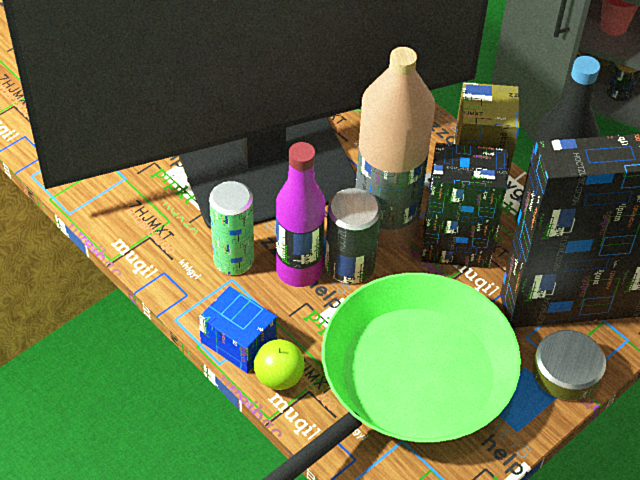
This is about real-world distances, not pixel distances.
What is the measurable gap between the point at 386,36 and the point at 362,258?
287mm

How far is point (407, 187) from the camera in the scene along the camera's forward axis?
5.298ft

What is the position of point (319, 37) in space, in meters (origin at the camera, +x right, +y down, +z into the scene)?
(-0.001, -0.253, 1.611)

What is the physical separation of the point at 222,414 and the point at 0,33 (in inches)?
39.23

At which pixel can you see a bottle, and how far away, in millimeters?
[396,146], 1548 millimeters

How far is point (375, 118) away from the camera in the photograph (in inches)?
60.19

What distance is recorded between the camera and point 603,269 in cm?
155.6

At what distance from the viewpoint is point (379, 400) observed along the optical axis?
156.5cm

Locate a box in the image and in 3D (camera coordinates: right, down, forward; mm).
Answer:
[237,328], at (-100, 107, 1558)

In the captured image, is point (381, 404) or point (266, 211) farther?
point (266, 211)

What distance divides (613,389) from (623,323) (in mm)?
101

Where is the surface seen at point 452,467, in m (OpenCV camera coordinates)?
(0.156, 0.267, 1.517)

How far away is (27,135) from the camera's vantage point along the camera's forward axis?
71.39 inches

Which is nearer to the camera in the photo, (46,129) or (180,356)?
(46,129)

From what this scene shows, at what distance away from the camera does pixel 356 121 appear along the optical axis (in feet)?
6.054

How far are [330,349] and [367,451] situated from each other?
133mm

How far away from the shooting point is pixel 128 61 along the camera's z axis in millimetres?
1526

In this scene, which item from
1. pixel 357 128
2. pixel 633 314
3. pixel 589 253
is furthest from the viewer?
pixel 357 128

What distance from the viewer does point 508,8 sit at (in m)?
2.996
